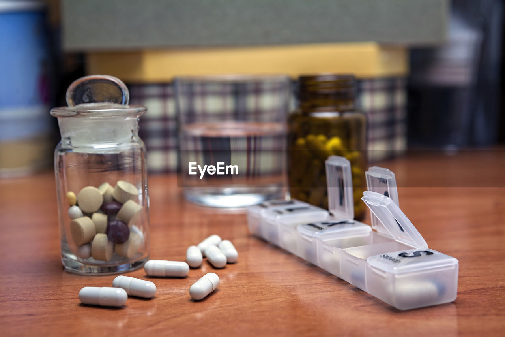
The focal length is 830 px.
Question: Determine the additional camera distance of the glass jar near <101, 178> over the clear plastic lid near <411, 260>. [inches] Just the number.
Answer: 2.1

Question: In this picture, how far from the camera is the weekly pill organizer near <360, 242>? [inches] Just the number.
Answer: 15.9

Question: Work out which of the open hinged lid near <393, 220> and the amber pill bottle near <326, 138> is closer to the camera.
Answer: open hinged lid

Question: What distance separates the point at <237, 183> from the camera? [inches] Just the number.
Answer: 20.8

